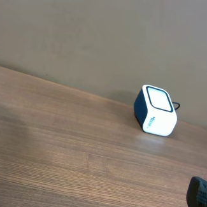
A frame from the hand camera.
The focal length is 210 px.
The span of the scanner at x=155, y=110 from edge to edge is 12 centimetres.
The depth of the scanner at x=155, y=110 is 52 centimetres.
